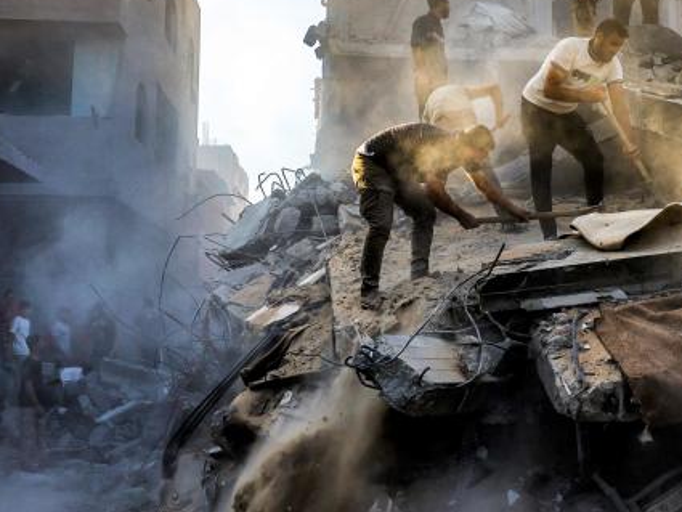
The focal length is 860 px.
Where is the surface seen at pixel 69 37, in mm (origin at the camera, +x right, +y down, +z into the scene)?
(-4929, -4102, 16915)

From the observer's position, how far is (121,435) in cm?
1089

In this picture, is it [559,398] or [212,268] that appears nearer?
[559,398]

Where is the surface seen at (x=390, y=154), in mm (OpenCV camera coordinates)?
(368, -730, 6199)

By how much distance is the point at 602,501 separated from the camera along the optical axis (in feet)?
16.0

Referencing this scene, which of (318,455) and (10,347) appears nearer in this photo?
(318,455)

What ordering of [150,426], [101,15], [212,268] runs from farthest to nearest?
1. [212,268]
2. [101,15]
3. [150,426]

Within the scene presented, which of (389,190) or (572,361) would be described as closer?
(572,361)

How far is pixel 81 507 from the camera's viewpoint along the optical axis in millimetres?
8436

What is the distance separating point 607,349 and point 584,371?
0.22 m

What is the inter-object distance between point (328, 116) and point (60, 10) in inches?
277

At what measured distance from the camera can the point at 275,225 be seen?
40.8 feet

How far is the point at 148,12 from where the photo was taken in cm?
1934

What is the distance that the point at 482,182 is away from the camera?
6209 mm

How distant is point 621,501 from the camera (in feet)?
15.6

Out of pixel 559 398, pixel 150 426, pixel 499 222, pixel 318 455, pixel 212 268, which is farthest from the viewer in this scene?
pixel 212 268

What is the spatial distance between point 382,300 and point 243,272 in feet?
20.0

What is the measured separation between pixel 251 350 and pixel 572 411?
13.6 ft

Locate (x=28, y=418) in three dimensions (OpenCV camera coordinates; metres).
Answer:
(-3.52, 1.83, 11.03)

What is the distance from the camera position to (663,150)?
7.64 meters

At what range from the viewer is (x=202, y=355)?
11515mm

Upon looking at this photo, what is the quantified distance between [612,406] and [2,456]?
756 cm

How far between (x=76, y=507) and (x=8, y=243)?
908 cm
